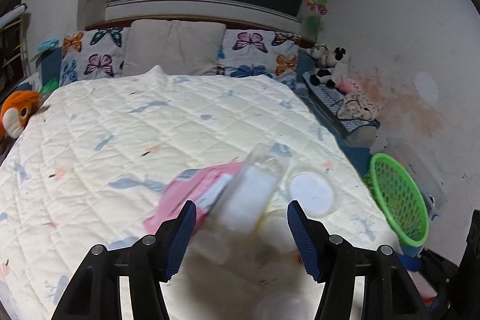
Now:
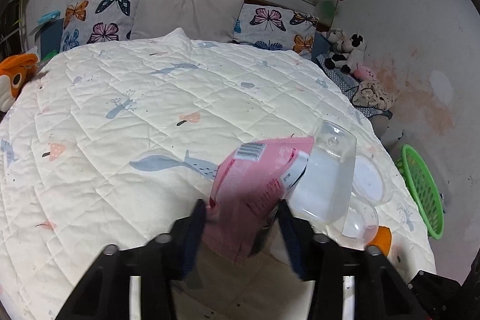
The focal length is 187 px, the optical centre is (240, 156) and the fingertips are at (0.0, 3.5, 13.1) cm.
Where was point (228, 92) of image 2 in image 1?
[187, 125]
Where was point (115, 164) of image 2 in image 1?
[99, 184]
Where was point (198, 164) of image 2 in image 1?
[153, 184]
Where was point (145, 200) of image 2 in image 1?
[116, 208]
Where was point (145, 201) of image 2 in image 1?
[116, 208]
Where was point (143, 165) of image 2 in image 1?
[117, 185]
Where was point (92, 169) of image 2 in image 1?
[84, 187]
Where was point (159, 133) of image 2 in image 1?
[129, 162]
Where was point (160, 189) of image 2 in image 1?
[125, 201]
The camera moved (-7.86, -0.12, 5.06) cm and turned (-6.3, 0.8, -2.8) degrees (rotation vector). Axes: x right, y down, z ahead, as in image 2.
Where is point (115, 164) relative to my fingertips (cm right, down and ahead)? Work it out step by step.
Same point in image 1: (99, 184)
Lens distortion: too large to triangulate
Depth ≈ 15.1 cm
Right of the camera ≈ -12.0 cm
Down from the camera ≈ 0.8 cm
Offset = (right, down, depth) − fingertips = (-12.0, 0.8, 15.1) − (0.0, 3.5, 13.1) = (-12.0, -2.7, 2.0) cm
Between the fingers? no
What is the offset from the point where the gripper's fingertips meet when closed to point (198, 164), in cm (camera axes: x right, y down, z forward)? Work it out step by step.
Same point in image 1: (153, 184)
Lens distortion: too large to triangulate
Depth ≈ 17.4 cm
Right of the camera = (x − centre x) × depth / focal length = (198 − 240) × 17.4 / 187 = -3.9 cm
Down from the camera = (y − centre y) × depth / focal length = (164 − 156) × 17.4 / 187 = 0.7 cm
Offset = (right, down, depth) − fingertips = (-3.9, 0.7, 17.4) − (0.0, 3.5, 13.1) = (-3.9, -2.8, 4.3) cm
Between the fingers? no
